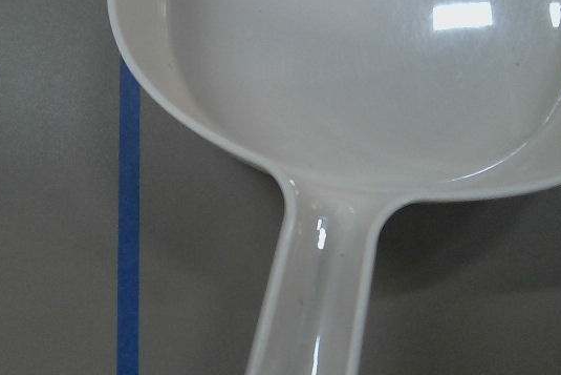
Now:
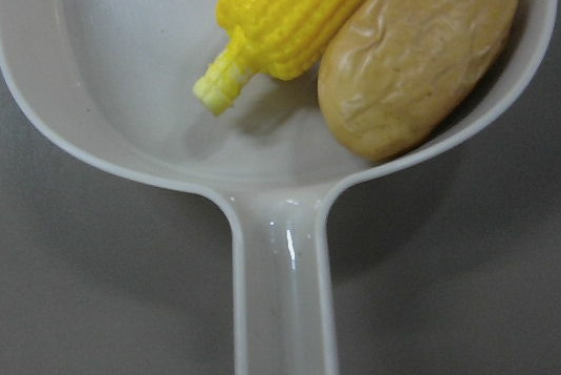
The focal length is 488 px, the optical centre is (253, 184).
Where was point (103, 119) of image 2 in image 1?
hidden
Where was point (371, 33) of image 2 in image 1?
out of view
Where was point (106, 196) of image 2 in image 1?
hidden
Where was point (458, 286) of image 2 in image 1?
out of view
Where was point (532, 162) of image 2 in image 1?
out of view
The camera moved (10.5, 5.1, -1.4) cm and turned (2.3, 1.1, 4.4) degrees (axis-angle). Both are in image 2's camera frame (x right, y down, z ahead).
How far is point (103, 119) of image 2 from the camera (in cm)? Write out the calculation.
Match in image 1: hidden, so can't triangulate
Depth ≈ 23.3 cm
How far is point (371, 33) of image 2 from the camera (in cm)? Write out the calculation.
Match in image 1: out of view, so can't triangulate
Depth ≈ 18.2 cm
